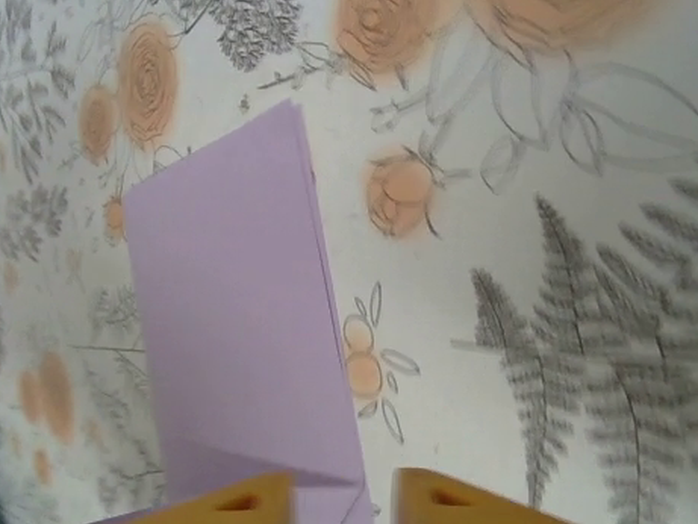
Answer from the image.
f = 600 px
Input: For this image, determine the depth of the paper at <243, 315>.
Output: 17.5 centimetres
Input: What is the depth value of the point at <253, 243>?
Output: 16.9 centimetres
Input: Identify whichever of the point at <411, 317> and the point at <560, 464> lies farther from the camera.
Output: the point at <411, 317>
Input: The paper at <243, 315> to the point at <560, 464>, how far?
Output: 9.9 centimetres
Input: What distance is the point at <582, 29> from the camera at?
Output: 10.1 centimetres
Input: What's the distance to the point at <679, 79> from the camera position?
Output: 9.2 centimetres
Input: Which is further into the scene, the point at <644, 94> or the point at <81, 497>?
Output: the point at <81, 497>
